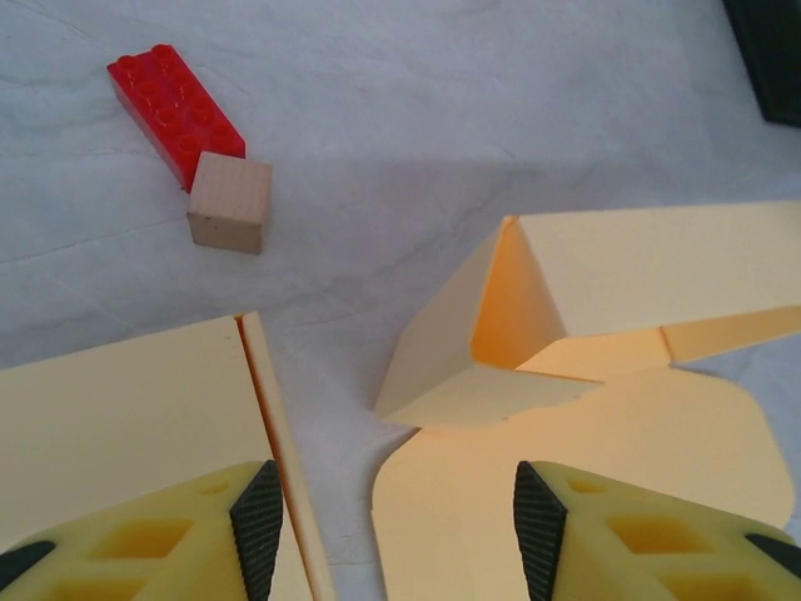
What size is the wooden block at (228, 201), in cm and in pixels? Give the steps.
True size ≈ 4.0 cm
Edges: (221, 248), (236, 158)
Apparent size = sqrt((236 - 221)^2 + (248 - 158)^2) = 91 px
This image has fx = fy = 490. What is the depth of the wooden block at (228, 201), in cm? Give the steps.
Distance from the camera = focal length * true size / apparent size = 490 * 4.0 / 91 = 21.5 cm
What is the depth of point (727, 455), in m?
0.256
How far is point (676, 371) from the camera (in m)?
0.266
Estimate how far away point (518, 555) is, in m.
0.211
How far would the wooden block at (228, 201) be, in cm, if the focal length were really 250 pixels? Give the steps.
Distance from the camera = focal length * true size / apparent size = 250 * 4.0 / 91 = 11.0 cm
